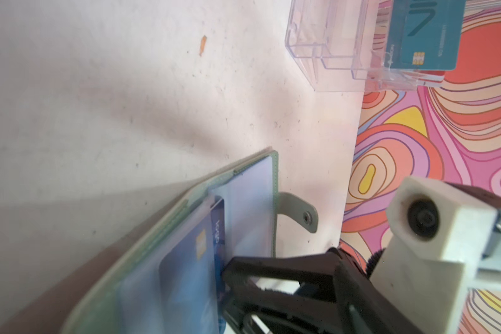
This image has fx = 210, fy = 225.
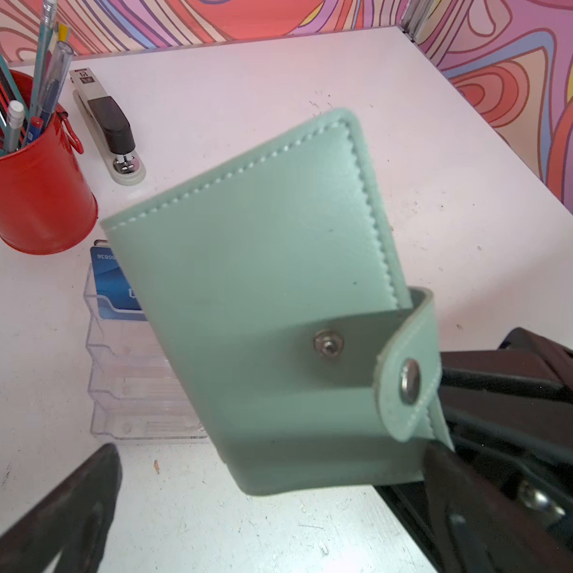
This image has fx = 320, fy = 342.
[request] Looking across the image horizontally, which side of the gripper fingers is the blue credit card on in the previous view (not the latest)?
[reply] right
